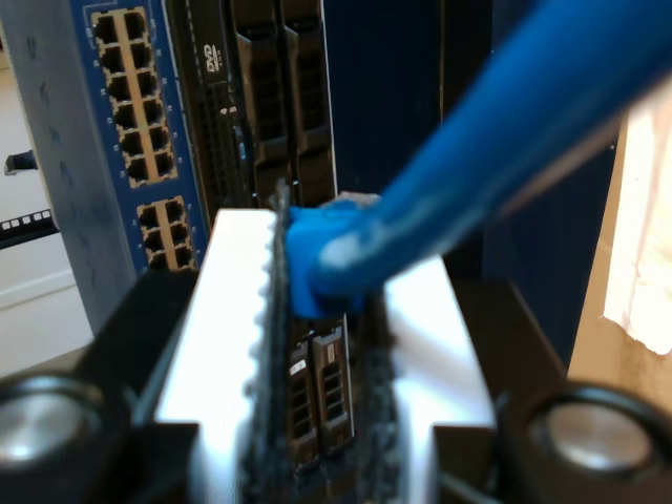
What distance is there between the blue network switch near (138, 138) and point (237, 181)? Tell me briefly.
roughly 5 centimetres
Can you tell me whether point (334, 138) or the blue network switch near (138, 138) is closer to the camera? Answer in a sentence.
The blue network switch near (138, 138) is closer to the camera.
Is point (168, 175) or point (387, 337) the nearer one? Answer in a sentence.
Point (387, 337) is the nearer one.
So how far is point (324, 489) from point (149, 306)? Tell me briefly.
Around 31 centimetres.
